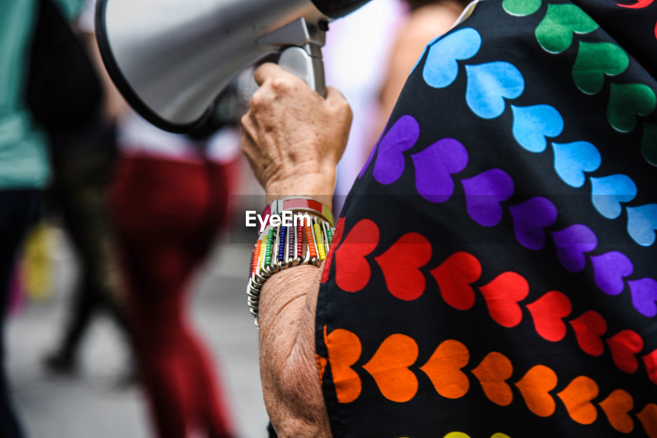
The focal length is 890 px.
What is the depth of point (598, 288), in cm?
57.9
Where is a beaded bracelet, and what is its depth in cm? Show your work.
Position in the image: (288, 245)
Edge pixels: (246, 293), (323, 204)
Span in pixels = √((323 - 246)² + (293 - 204)²) = 118 px
Physical span ≈ 9.0 cm
Depth = focal length × physical span / span in pixels = 890 × 9.0 / 118 = 67.9 cm
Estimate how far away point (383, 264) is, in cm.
59.5
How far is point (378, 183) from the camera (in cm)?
60.0
